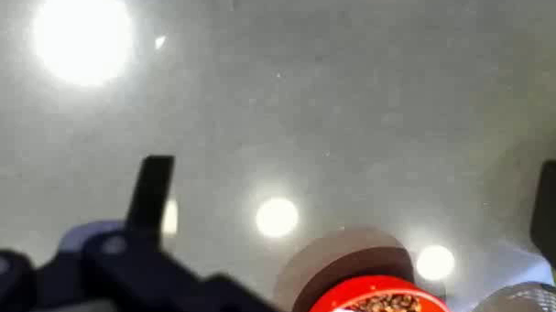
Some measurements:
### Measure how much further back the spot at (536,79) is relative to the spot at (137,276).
43.6 cm.

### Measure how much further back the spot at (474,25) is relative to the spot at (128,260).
39.7 cm.

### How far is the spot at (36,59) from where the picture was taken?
43.5 cm.

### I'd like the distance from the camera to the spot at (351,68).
49.6 cm.

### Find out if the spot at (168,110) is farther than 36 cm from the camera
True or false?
True.

